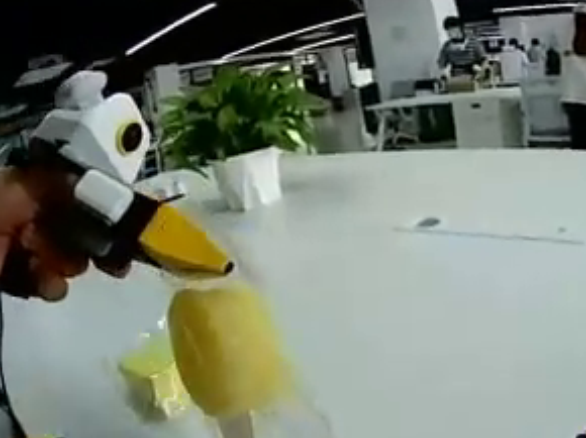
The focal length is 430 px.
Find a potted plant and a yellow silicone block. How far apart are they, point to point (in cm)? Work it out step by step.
Potted plant: at (231, 124), depth ≈ 77.8 cm
Yellow silicone block: at (235, 374), depth ≈ 20.8 cm
Gap across the image ≈ 34.0 cm
Depth gap = 77.8 - 20.8 = 57.0 cm
Total distance = √(gap across the image² + depth gap²) = √(34.0² + 57.0²) = 66.4 cm
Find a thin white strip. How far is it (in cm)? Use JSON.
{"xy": [209, 7], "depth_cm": 497.0}
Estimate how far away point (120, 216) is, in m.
0.216
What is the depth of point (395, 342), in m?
0.391
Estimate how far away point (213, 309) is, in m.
0.214
